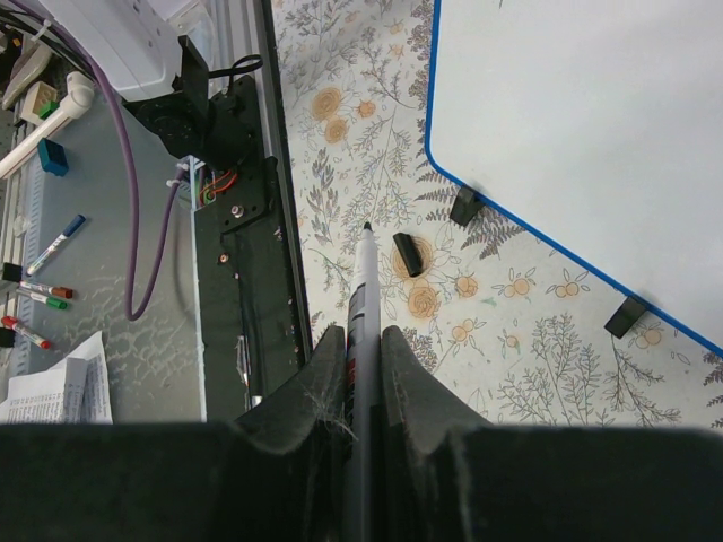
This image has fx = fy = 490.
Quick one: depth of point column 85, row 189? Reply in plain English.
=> Roughly 29.1 in from the viewpoint.
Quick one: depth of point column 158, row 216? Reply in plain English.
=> Roughly 24.7 in from the viewpoint.
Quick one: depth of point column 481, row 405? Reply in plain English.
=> Roughly 14.5 in from the viewpoint.
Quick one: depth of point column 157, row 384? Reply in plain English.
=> Roughly 21.5 in from the viewpoint.
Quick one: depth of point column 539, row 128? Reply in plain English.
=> Roughly 11.2 in from the viewpoint.
